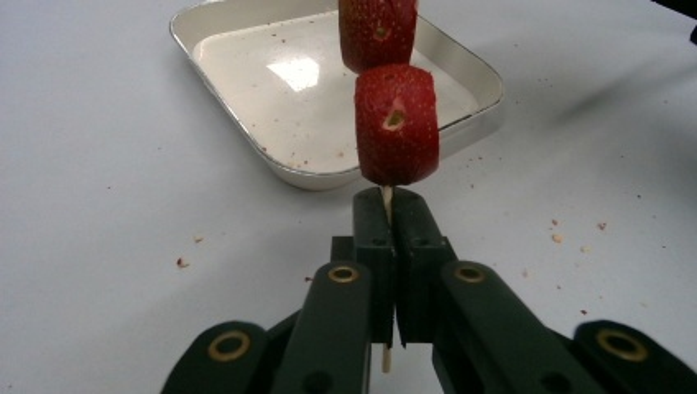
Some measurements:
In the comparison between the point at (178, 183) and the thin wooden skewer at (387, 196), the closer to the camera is the thin wooden skewer at (387, 196).
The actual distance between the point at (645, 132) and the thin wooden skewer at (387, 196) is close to 23 cm.
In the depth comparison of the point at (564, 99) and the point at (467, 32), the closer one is the point at (564, 99).
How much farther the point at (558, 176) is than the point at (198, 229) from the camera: 5 cm.
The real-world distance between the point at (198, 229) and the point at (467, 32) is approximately 25 cm.
